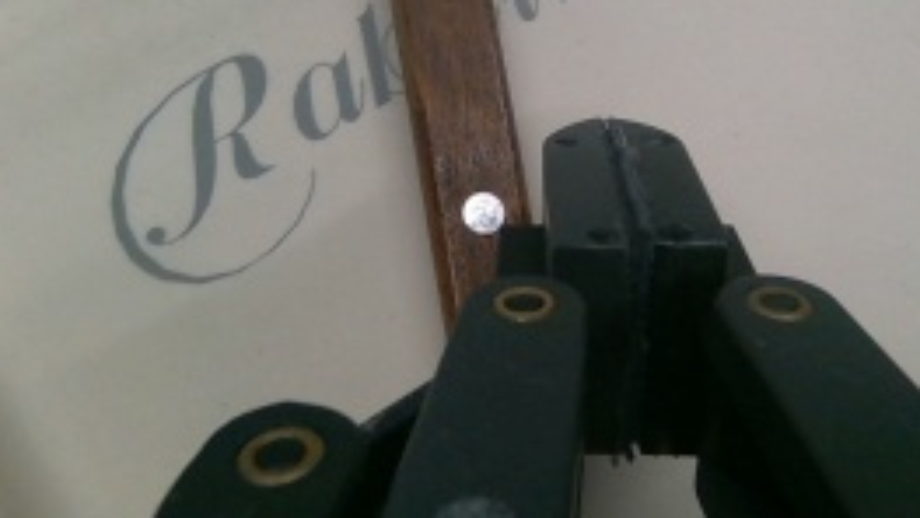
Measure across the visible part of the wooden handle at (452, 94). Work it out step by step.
Physical size ~ 1.3 cm
Edge pixels: (410, 101), (503, 86)
Size in pixels = sqrt((503 - 410)**2 + (101 - 86)**2) = 94 px
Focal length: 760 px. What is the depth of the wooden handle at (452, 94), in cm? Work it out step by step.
Distance = focal length * physical size / size in pixels = 760 * 1.3 / 94 = 10.5 cm
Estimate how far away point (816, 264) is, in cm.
12.2
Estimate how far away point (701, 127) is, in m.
0.128
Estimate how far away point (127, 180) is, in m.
0.112
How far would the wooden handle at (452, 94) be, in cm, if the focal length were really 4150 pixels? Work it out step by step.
Distance = focal length * physical size / size in pixels = 4150 * 1.3 / 94 = 57.4 cm
